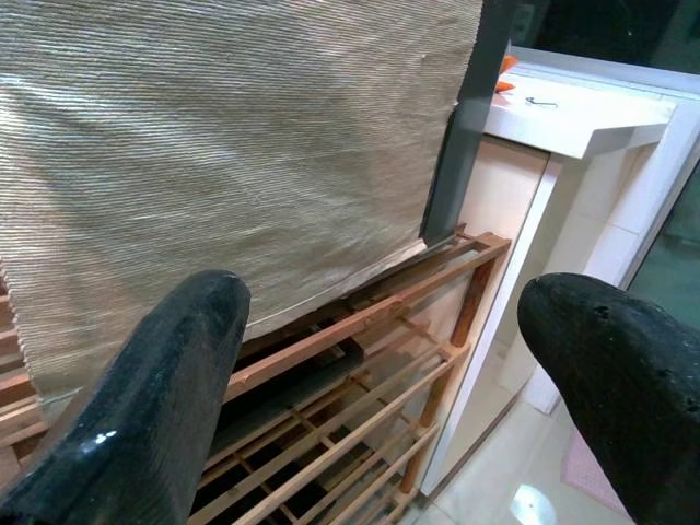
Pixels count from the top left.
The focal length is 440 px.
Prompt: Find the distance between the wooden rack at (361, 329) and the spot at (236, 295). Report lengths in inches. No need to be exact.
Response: 12 inches

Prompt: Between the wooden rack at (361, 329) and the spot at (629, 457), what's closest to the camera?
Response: The spot at (629, 457)

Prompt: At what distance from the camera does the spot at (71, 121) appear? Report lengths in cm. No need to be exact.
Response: 18 centimeters

